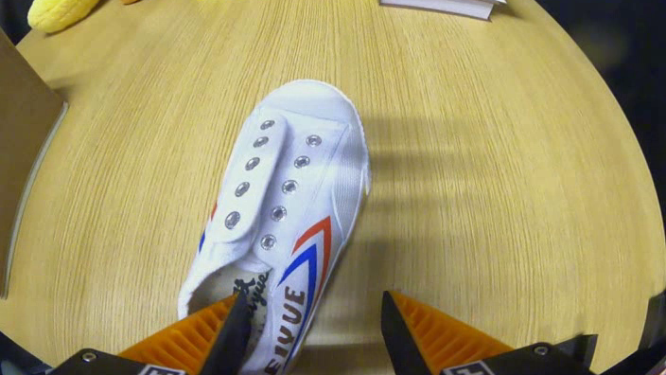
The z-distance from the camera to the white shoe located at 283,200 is 16 cm.
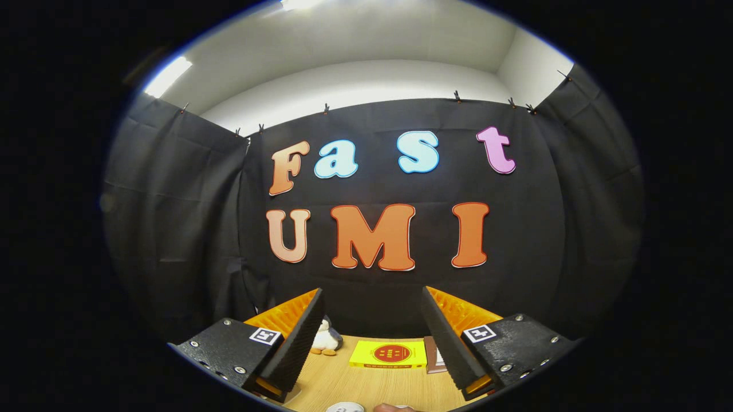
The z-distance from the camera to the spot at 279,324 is 8 cm.
